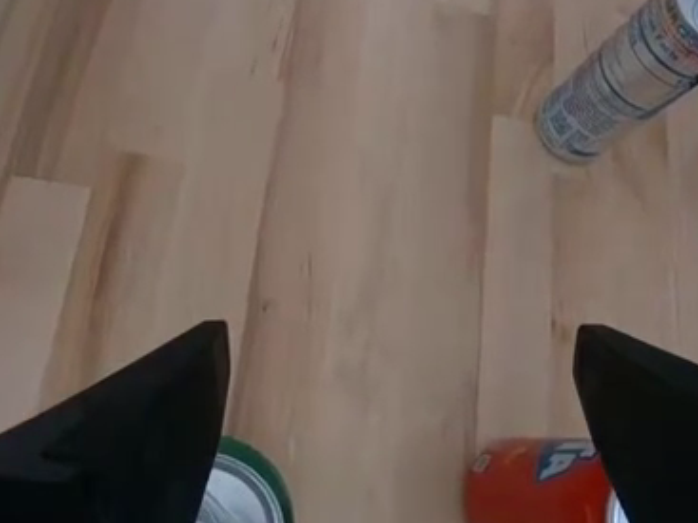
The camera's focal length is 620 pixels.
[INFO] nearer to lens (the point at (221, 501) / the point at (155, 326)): the point at (221, 501)
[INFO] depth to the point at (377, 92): 39 cm
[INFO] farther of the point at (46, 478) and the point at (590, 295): the point at (590, 295)
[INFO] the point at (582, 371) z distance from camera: 11 cm
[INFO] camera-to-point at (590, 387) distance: 10 cm
